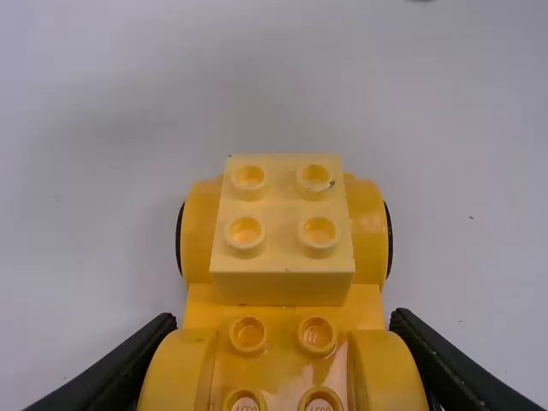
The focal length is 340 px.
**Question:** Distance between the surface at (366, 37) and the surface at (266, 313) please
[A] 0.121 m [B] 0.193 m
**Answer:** [B] 0.193 m

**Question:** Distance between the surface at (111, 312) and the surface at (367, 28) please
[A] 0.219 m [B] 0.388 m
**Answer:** [A] 0.219 m

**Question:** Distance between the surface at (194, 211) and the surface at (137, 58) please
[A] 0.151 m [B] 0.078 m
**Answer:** [A] 0.151 m

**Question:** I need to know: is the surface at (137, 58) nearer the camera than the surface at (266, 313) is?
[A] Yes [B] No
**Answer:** [B] No

